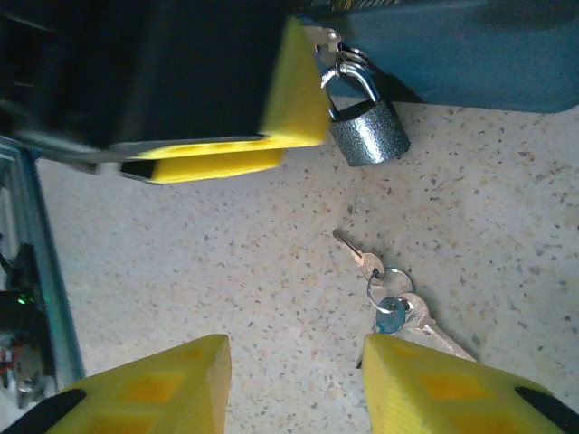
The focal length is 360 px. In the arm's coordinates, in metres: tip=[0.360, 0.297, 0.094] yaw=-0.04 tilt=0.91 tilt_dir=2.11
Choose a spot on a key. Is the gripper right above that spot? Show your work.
Key: at (419, 318)
Where the gripper would land: (403, 336)
Error right in the image ≈ 0.009 m
Error up in the image ≈ 0.008 m
Image right, in the arm's axes = (cos(yaw), sin(yaw)) = (cos(-0.04), sin(-0.04)) = (0.999, -0.040)
Image up, in the arm's axes = (-sin(yaw), cos(yaw)) = (0.040, 0.999)
Move = error right * image right + error up * image up = 0.009 * (0.999, -0.040) + 0.008 * (0.040, 0.999) = (0.009, 0.008) m
Target = tip + move = (0.360, 0.297) + (0.009, 0.008) = (0.369, 0.305) m
Distance to move = sqrt(0.009^2 + 0.008^2) = 0.012 m
Lined up (within 0.02 m)? 0.012 < 0.02, so yes
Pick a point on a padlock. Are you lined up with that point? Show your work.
Padlock: at (366, 130)
Where the gripper would land: (403, 336)
Error right in the image ≈ 0.000 m
Error up in the image ≈ 0.091 m
Image right, in the arm's axes = (cos(yaw), sin(yaw)) = (cos(-0.04), sin(-0.04)) = (0.999, -0.040)
Image up, in the arm's axes = (-sin(yaw), cos(yaw)) = (0.040, 0.999)
Move = error right * image right + error up * image up = 0.000 * (0.999, -0.040) + 0.091 * (0.040, 0.999) = (0.004, 0.091) m
Target = tip + move = (0.360, 0.297) + (0.004, 0.091) = (0.364, 0.388) m
Distance to move = sqrt(0.004^2 + 0.091^2) = 0.091 m
Lined up (within 0.02 m)? 0.091 >= 0.02, so no
